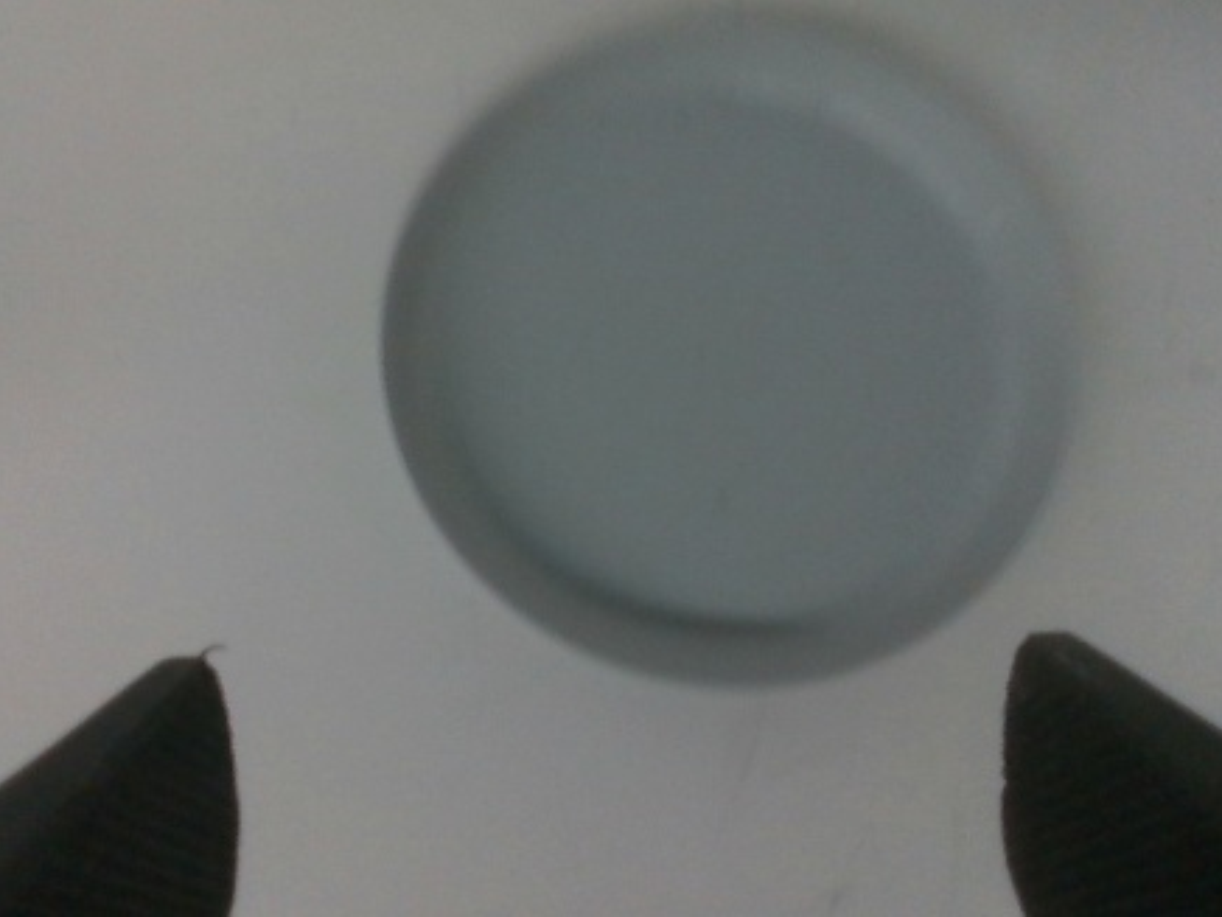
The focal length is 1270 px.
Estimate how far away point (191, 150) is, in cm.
34.5
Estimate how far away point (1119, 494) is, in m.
0.347
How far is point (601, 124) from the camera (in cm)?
34.5
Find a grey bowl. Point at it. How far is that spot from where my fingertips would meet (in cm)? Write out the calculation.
Where the fingertips would meet: pixel (631, 723), depth ≈ 11.9 cm
Grey bowl: pixel (724, 368), depth ≈ 34.0 cm
Ahead = object depth - fingertip depth = 34.0 - 11.9 = 22.1 cm
Right of the fingertips ≈ 3.2 cm
Down from the fingertips ≈ -4.2 cm
Total distance = √(ahead² + right² + down²) = √(22.1² + 3.2² + (-4.2)²) = 22.7 cm
